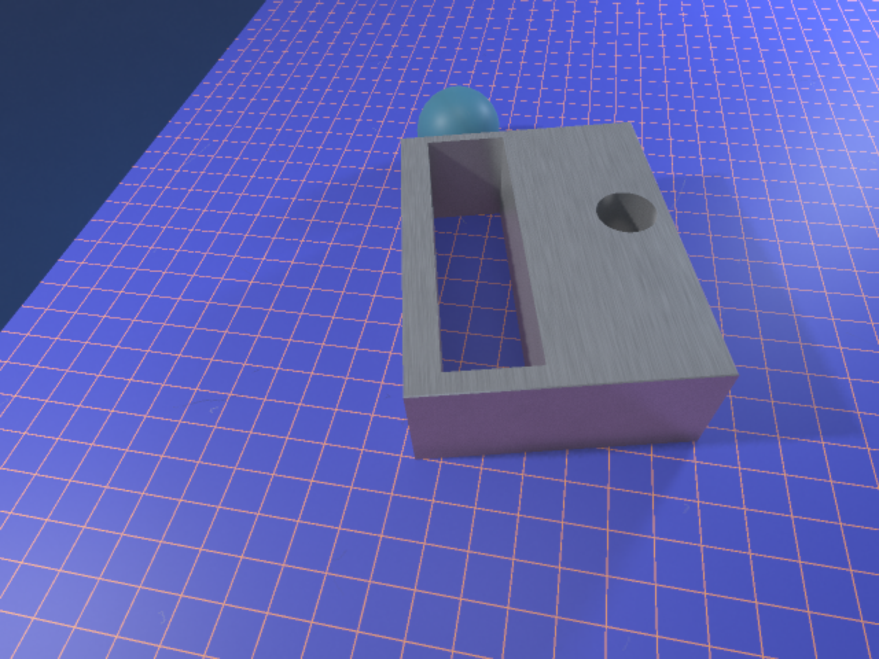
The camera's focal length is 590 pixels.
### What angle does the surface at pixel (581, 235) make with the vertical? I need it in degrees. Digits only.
90

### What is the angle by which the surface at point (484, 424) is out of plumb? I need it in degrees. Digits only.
0

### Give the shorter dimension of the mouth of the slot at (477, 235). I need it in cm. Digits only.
4.4

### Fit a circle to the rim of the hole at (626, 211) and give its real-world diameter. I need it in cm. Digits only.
3.1

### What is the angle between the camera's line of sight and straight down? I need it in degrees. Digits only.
38

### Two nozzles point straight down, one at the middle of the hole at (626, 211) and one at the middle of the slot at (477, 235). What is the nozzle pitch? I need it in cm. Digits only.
7.8

